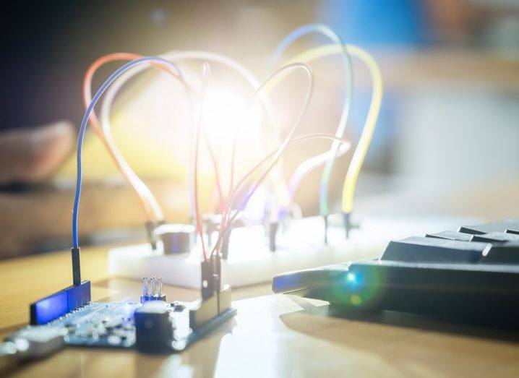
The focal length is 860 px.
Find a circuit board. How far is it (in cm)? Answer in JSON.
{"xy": [123, 325], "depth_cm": 23.5}
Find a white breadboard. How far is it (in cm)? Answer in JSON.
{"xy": [285, 257], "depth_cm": 30.6}
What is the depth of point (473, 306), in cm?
23.5
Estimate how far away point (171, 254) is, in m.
0.309
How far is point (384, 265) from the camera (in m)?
0.244
